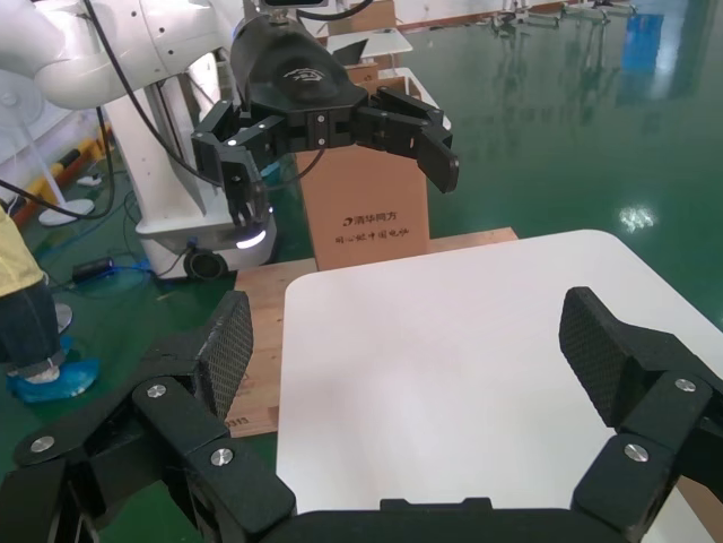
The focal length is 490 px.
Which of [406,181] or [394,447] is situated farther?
[406,181]

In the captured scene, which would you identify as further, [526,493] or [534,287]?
[534,287]

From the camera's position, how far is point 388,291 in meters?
0.644

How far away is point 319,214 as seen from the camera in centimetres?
110.0

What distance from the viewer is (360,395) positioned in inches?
19.64

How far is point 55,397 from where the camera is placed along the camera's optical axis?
1477 mm

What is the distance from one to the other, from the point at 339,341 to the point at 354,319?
40 mm

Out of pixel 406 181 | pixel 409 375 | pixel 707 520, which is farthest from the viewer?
pixel 406 181

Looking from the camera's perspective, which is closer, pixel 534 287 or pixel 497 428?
pixel 497 428

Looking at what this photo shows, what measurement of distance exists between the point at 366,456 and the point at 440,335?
18.0 centimetres

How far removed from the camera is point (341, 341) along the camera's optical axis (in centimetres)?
57.1

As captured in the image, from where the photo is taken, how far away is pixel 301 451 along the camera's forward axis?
0.450 metres

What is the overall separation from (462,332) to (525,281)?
13.7cm

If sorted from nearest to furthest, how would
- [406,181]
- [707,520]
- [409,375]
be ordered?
[707,520] < [409,375] < [406,181]

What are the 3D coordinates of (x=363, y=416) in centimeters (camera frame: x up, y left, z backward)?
(-14.1, -0.2, -47.7)

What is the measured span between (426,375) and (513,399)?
0.091m

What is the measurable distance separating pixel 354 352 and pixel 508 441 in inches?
7.55

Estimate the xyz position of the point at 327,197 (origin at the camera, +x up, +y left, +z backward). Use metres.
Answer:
(0.161, 0.074, -1.082)

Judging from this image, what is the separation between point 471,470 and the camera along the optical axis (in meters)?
0.420

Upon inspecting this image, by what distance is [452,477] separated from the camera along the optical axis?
41.4 centimetres

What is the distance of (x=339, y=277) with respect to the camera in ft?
2.229

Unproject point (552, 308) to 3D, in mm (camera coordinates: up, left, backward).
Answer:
(-45, -235, -593)

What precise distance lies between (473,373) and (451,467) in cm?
11.8
